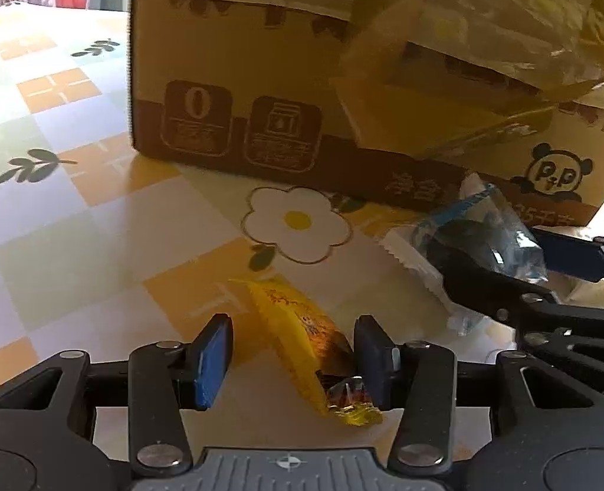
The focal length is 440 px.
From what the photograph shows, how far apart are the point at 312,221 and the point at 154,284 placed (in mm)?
88

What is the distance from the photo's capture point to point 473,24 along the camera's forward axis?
0.166m

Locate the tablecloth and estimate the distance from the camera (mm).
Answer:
[2,205], 193 mm

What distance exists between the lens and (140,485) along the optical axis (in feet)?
0.179

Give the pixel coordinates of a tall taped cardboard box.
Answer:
(386,15)

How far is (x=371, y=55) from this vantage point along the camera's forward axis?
0.596 feet

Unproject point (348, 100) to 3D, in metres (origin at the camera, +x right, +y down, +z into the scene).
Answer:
(0.022, -0.067, 0.198)

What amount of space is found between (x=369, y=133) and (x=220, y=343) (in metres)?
0.129

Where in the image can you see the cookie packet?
(474, 235)

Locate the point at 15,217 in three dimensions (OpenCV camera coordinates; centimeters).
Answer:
(-14.4, -1.3, 19.0)

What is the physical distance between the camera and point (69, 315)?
163mm

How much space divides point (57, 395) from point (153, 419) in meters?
0.021

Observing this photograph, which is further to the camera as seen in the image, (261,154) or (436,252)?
(261,154)

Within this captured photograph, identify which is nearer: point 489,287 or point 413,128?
point 489,287

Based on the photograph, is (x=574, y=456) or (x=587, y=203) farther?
(x=587, y=203)

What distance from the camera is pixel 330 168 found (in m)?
0.234

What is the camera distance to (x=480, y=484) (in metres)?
0.054

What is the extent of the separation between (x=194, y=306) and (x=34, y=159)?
140mm

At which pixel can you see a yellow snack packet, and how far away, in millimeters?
(304, 341), 140 millimeters

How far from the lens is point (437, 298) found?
0.208 meters

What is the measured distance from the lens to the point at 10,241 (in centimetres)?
18.0
